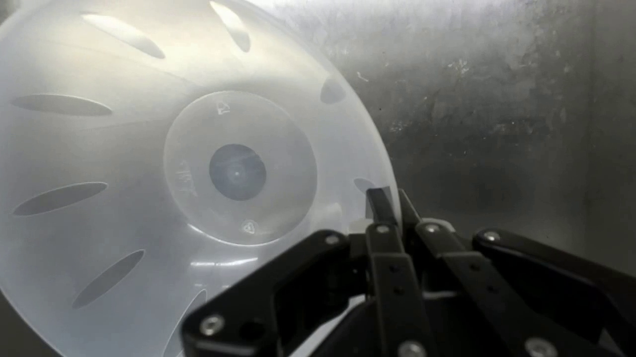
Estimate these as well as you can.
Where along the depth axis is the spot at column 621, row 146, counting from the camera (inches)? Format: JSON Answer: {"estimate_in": 8.2}
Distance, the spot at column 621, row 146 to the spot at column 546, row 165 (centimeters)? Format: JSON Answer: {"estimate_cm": 3.9}
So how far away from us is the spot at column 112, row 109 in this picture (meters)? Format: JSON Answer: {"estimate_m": 0.201}
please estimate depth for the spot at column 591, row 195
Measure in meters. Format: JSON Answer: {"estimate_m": 0.220}
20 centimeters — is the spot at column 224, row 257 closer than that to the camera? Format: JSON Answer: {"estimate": false}
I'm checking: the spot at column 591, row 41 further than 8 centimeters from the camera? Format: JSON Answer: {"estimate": true}
